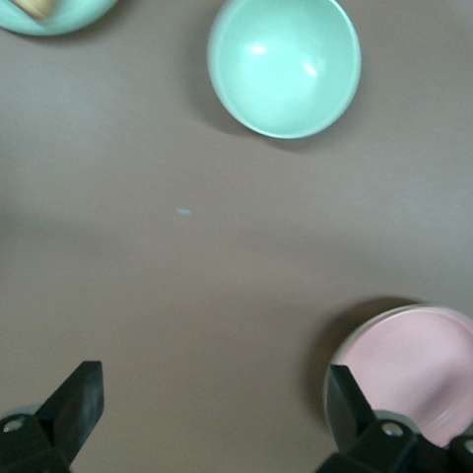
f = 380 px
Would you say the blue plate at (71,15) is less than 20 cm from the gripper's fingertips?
nope
